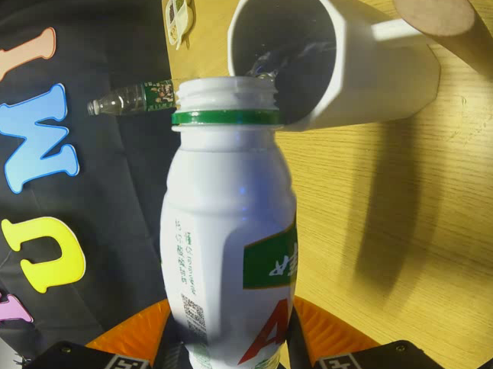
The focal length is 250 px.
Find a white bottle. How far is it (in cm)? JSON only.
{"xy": [228, 237], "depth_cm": 7.5}
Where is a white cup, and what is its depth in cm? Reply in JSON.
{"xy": [371, 85], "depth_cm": 7.4}
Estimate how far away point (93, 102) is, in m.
0.388
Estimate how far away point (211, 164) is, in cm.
7.6
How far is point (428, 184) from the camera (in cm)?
12.9
